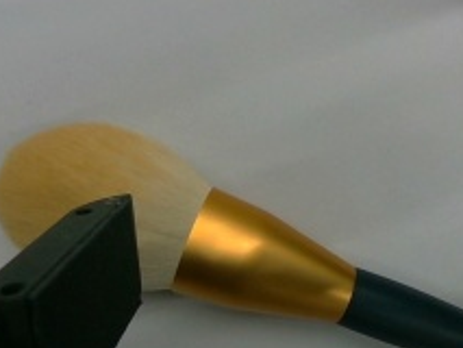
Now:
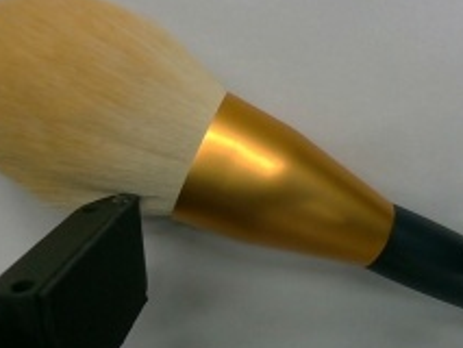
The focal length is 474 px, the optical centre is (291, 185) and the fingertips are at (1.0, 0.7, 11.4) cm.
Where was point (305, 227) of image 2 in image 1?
[281, 291]
